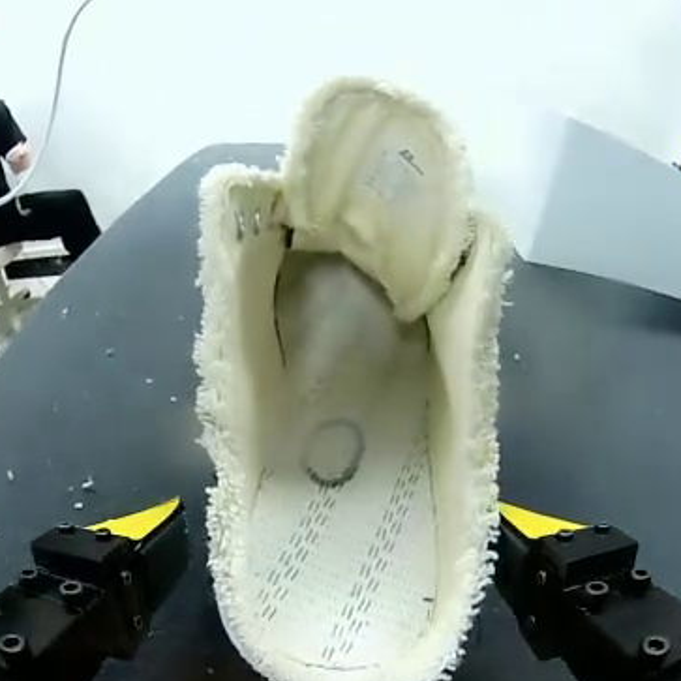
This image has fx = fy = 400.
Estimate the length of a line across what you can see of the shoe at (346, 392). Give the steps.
Real size ≈ 7.4 cm
Opposite edges: (198, 389), (496, 396)
Size in pixels = √((496 − 198)² + (396 − 389)²) = 298 px
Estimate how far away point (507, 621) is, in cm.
11.0
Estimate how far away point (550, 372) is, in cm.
21.2
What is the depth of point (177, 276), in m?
0.248
